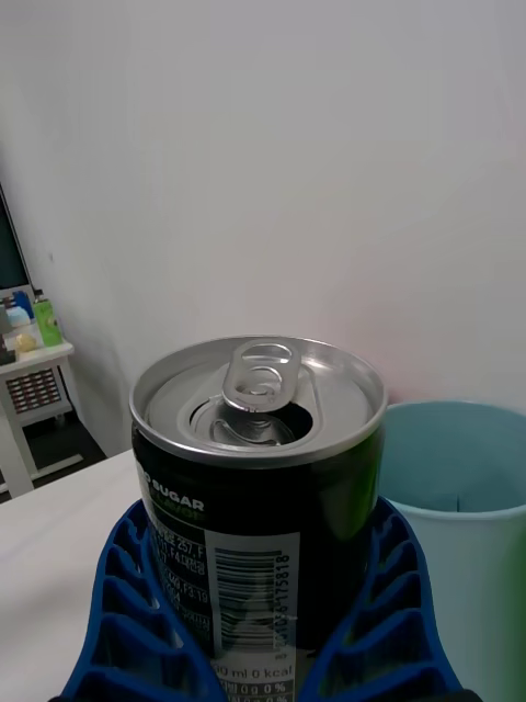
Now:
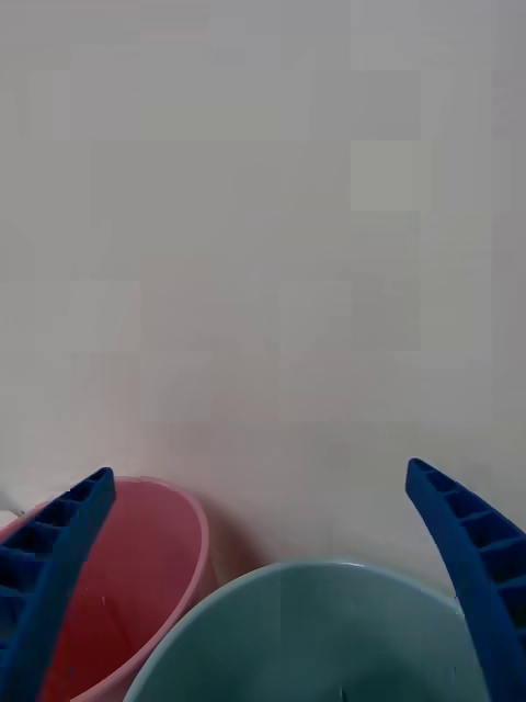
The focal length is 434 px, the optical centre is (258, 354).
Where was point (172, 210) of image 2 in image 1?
[394, 197]
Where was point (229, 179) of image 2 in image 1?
[431, 181]
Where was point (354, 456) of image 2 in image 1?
[485, 338]
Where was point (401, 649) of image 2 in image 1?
[502, 459]
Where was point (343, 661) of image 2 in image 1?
[463, 472]
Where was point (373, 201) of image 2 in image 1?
[508, 190]
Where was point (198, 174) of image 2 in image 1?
[413, 178]
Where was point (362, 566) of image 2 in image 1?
[482, 403]
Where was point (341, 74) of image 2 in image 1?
[498, 131]
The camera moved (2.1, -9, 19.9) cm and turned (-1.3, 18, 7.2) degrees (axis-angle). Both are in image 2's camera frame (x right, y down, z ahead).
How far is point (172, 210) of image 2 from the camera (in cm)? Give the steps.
In image 1: (394, 197)
Lens distortion: small
Corrected for the turn = (394, 197) rotated by (1.3, -18, -7.2) degrees = (234, 185)
Shift in x = 234 - 172 = 62 px
Pixels from centre = 234 - 258 = -24 px
Depth = (focal length · move right - pixels from centre · move ahead) / shift = (434 · 2.1 - (-24) · 19.9) / 62 = (911.4 - (-477.6)) / 62 = 1389 / 62 = 22.4 cm
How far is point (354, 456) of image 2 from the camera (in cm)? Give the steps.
In image 1: (485, 338)
Lens distortion: small
Corrected for the turn = (485, 338) rotated by (1.3, -18, -7.2) degrees = (328, 313)
Shift in y = 313 - 456 = -143 px
Pixels from centre = 313 - 354 = -41 px
Depth = (focal length · move down - pixels from centre · move ahead) / shift = (434 · (-9) - (-41) · 19.9) / (-143) = (-3906 - (-815.9)) / (-143) = -3090.1 / (-143) = 21.6 cm
